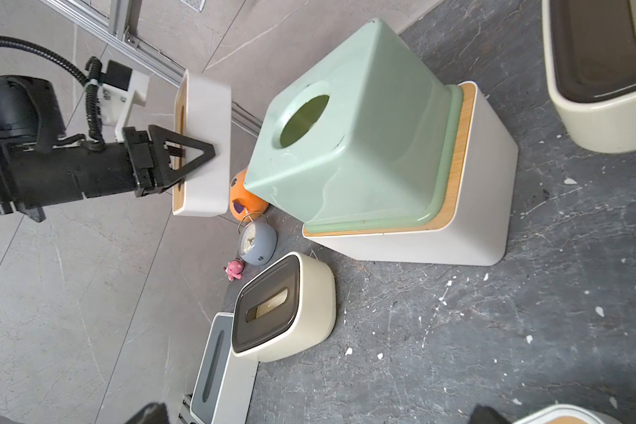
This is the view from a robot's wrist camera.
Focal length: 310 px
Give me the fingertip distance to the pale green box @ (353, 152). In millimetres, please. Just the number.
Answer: 159
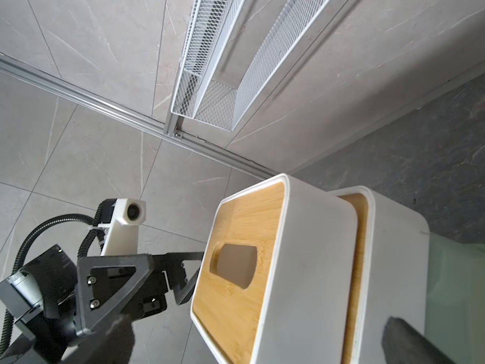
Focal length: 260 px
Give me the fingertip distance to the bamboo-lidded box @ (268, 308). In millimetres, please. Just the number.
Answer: 49
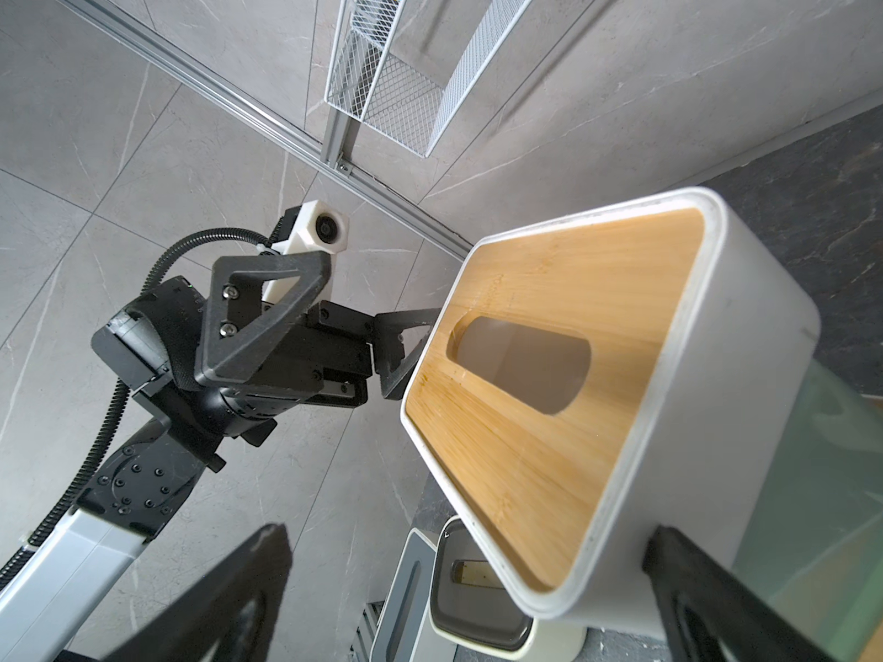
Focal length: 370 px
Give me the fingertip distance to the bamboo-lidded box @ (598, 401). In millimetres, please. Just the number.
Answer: 49
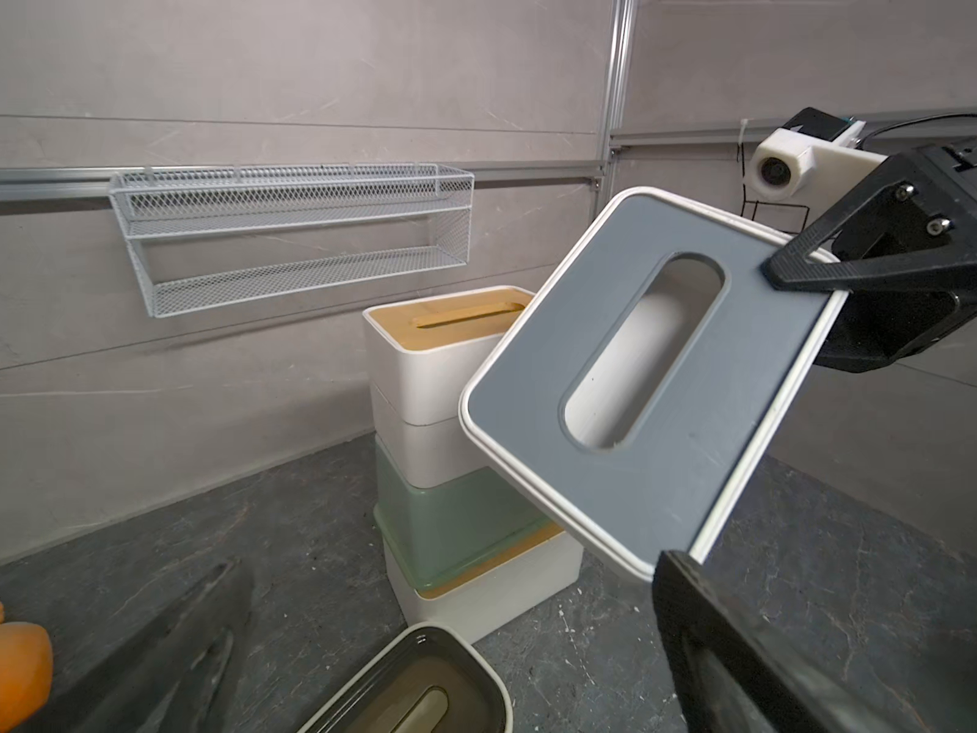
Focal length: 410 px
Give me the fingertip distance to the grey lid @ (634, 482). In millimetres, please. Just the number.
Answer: 106
